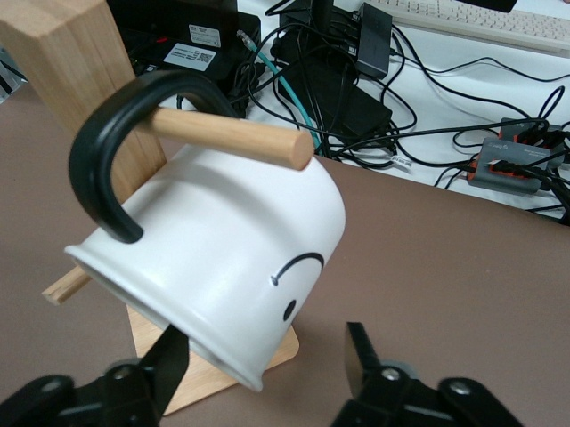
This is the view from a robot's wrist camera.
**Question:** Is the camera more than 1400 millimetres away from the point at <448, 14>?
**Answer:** No

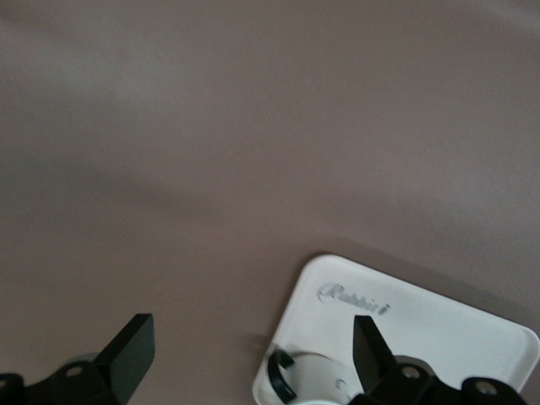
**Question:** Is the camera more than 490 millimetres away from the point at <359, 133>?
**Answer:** No

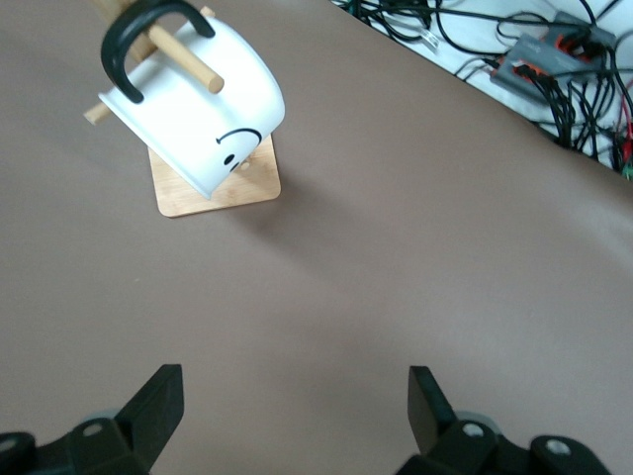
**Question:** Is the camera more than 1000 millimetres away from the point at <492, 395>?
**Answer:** No

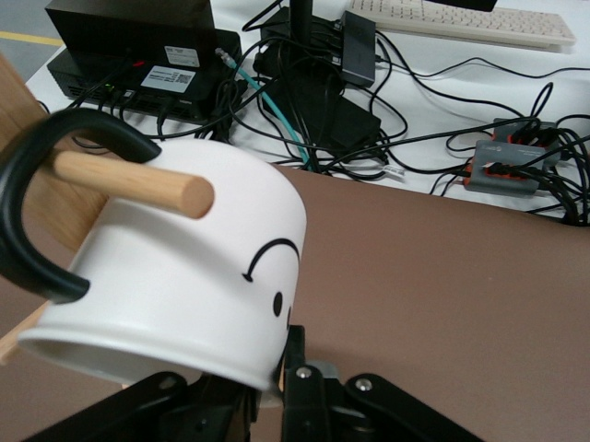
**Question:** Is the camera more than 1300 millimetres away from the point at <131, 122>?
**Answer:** No

